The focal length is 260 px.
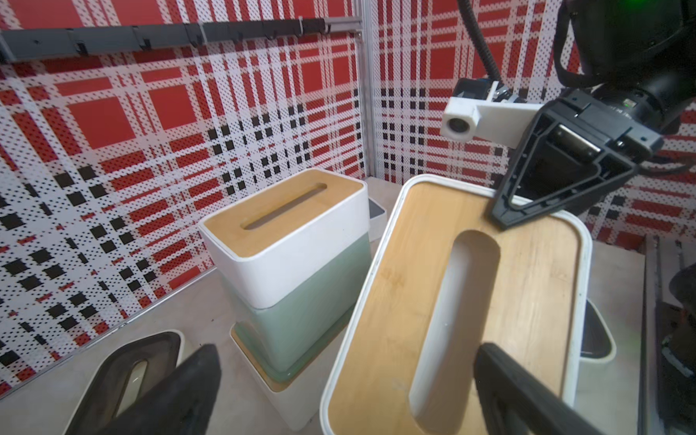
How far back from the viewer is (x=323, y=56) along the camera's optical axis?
73.1 centimetres

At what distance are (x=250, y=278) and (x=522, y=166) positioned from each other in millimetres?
236

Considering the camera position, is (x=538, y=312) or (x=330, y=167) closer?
(x=538, y=312)

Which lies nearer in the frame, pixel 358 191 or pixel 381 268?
pixel 381 268

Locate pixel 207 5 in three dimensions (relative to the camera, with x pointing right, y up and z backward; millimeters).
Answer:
(-272, 386, -497)

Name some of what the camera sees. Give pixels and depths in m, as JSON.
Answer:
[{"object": "bottom box", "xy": [287, 403], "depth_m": 0.311}]

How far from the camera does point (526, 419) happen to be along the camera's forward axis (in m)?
0.072

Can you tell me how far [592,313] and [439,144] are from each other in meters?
0.546

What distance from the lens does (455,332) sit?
174 mm

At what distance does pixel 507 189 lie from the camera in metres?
0.183

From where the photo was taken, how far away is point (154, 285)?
0.598 metres

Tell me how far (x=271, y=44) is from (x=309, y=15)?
13.6 cm

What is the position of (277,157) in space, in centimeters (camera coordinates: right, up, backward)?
(-19.7, 15.9, -73.5)

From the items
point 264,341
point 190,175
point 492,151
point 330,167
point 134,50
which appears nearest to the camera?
point 264,341

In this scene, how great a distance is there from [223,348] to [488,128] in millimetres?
498

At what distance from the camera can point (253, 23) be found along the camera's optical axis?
0.534m

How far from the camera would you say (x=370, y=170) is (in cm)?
100.8

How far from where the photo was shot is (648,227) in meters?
0.558
